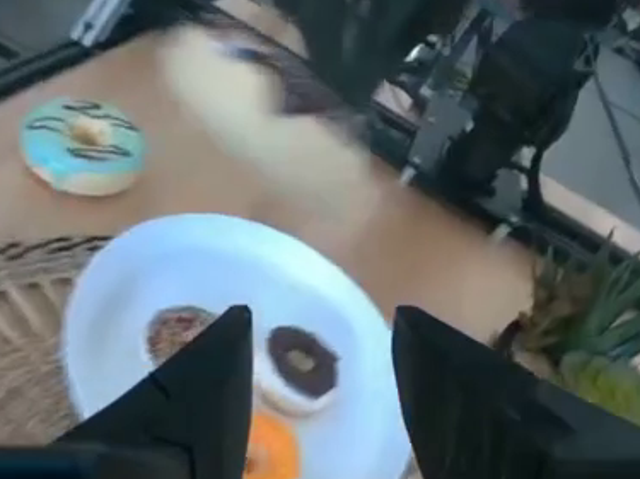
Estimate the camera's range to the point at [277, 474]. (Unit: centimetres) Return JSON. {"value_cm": 24.9}
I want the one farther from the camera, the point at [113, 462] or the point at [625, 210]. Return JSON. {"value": "point at [625, 210]"}
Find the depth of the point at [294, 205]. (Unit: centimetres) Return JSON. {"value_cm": 45.5}
